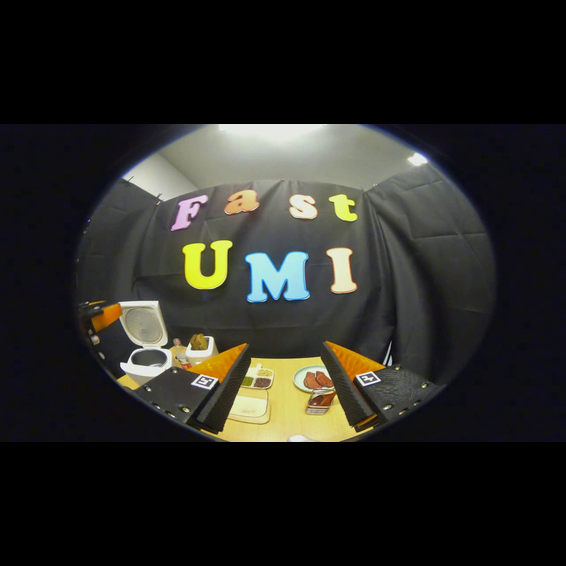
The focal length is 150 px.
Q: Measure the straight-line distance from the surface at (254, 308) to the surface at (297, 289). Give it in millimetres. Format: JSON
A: {"value_mm": 255}
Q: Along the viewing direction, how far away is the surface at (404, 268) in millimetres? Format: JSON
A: {"value_mm": 616}
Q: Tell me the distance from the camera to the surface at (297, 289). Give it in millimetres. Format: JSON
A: {"value_mm": 754}
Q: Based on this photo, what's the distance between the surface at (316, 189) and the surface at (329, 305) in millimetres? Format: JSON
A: {"value_mm": 945}
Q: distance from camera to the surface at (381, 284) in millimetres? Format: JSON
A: {"value_mm": 760}
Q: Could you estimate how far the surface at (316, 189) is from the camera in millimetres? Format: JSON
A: {"value_mm": 802}
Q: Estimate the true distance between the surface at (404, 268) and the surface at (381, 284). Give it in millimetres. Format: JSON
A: {"value_mm": 205}
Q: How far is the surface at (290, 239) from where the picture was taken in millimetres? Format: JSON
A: {"value_mm": 764}
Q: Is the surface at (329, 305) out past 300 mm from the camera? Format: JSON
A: {"value": true}
